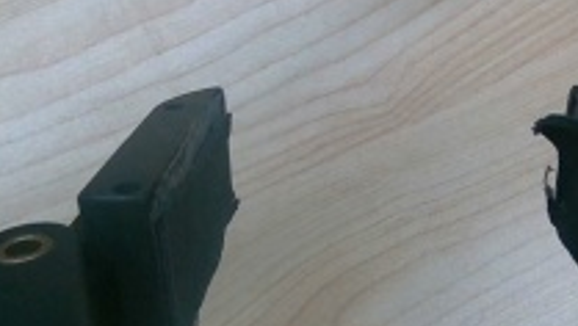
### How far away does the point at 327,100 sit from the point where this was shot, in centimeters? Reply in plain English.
The point at 327,100 has a depth from the camera of 19.0 centimeters.

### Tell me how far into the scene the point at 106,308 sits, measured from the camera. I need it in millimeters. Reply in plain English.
In camera coordinates, the point at 106,308 has a depth of 81 millimeters.

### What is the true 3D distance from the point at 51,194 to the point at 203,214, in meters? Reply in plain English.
The estimated distance from the point at 203,214 to the point at 51,194 is 0.107 meters.

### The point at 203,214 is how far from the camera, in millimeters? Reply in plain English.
From where the picture was taken, the point at 203,214 is about 95 millimeters away.

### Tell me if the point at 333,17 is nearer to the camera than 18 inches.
Yes.

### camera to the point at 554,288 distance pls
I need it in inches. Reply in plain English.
The point at 554,288 sits 7.0 inches from the camera.

